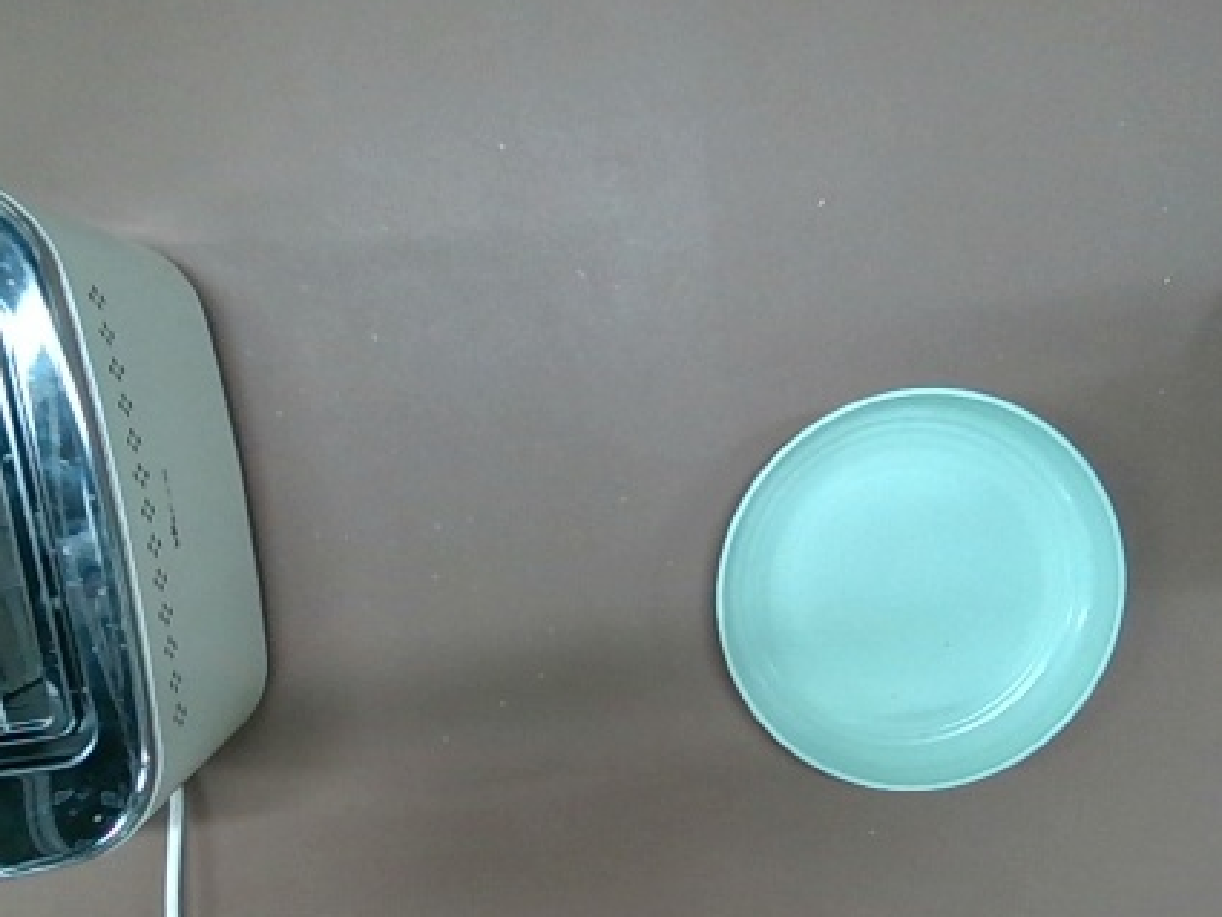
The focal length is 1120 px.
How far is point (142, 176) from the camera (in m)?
0.539
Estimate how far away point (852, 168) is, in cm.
53.2
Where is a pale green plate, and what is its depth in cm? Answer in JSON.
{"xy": [921, 556], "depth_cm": 55.5}
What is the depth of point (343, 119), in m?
0.533
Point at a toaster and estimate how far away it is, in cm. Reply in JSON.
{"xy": [10, 363], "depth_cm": 37.3}
